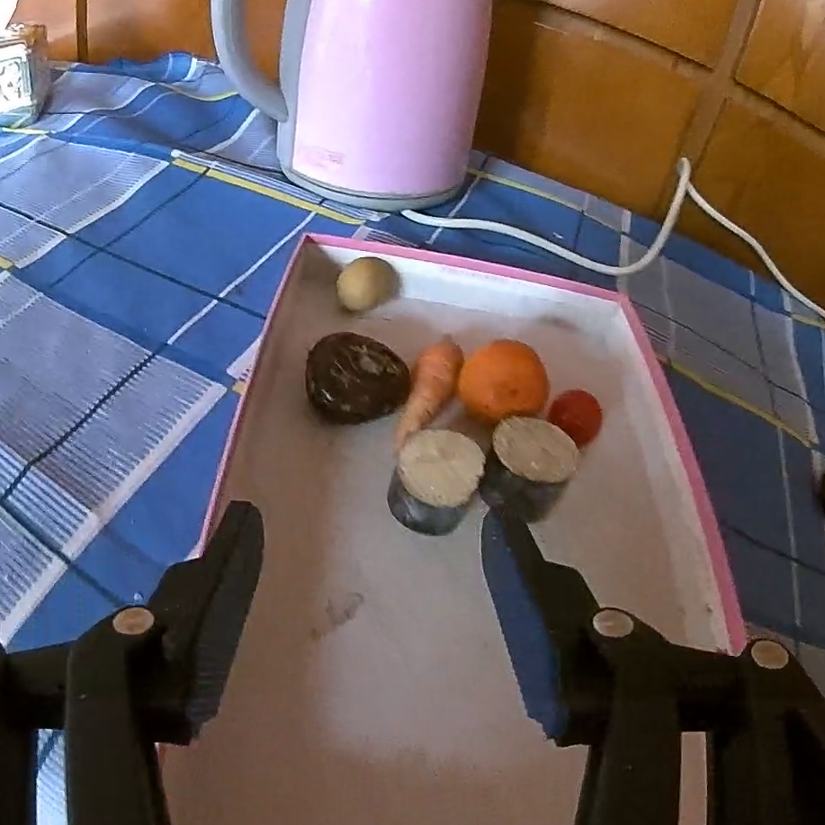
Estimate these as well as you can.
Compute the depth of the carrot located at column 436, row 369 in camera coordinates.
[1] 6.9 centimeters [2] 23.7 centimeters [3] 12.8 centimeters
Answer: [2]
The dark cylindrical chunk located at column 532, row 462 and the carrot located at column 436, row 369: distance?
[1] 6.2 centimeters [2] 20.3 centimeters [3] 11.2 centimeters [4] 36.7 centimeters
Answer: [1]
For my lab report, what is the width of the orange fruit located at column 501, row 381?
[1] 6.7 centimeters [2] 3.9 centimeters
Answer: [2]
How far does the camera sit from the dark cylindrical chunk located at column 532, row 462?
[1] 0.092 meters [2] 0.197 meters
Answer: [2]
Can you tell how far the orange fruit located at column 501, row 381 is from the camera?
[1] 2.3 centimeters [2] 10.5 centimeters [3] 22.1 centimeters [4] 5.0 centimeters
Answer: [3]
